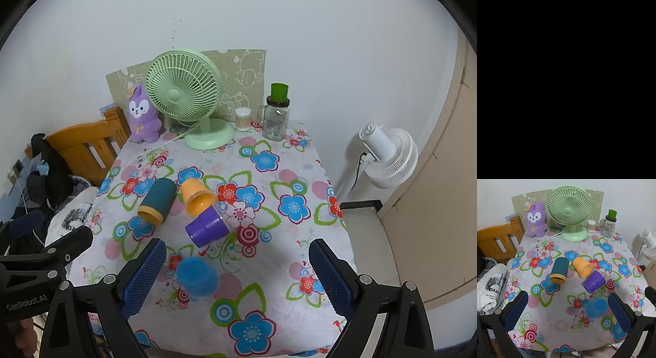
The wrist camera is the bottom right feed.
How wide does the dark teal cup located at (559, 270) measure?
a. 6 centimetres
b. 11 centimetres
a
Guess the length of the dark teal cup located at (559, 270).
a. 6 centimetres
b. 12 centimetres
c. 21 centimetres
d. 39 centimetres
b
